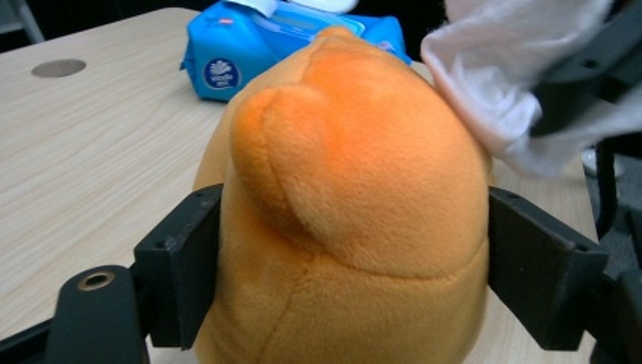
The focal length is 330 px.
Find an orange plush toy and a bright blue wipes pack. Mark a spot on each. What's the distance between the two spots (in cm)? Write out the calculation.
Orange plush toy: pixel (349, 161), depth ≈ 6.2 cm
Bright blue wipes pack: pixel (239, 41), depth ≈ 27.8 cm
Gap in the image plane ≈ 13.7 cm
Depth gap = 27.8 − 6.2 = 21.6 cm
Straight-line distance = √(gap in the image plane² + depth gap²) = √(13.7² + 21.6²) = 25.6 cm
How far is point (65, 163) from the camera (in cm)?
24.0
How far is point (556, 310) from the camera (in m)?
0.064
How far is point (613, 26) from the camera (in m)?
0.081
